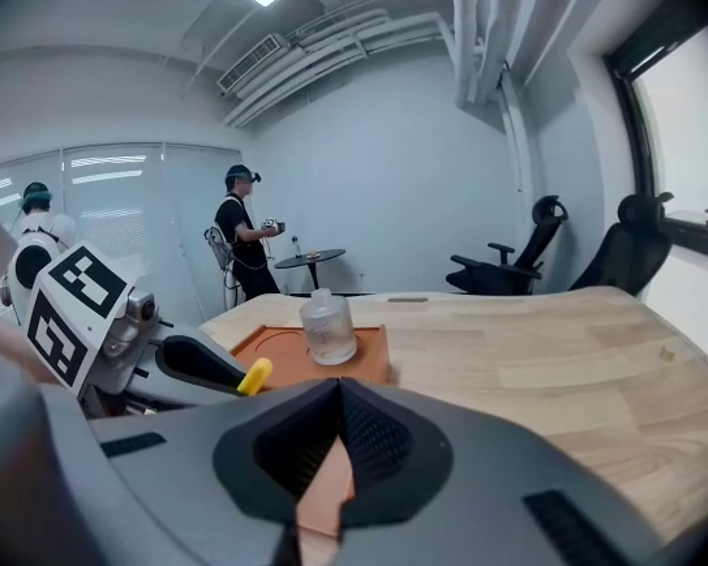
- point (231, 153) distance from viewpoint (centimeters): 206.6
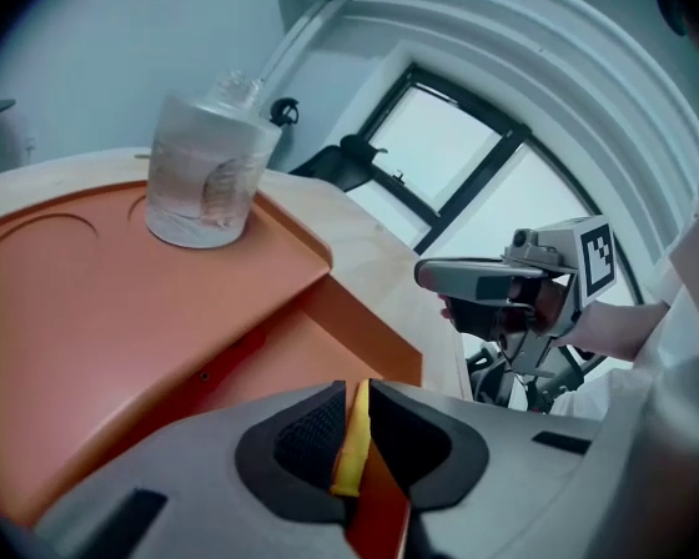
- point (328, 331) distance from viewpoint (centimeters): 18.6
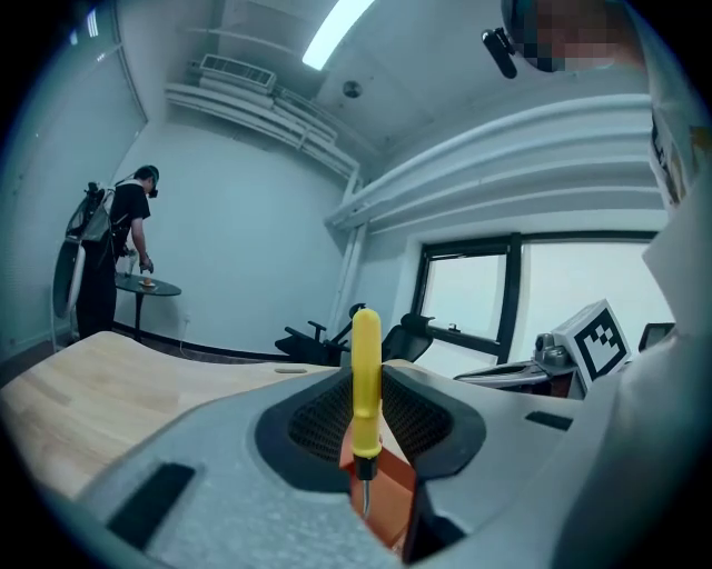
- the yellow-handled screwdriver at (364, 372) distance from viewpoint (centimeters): 9.8
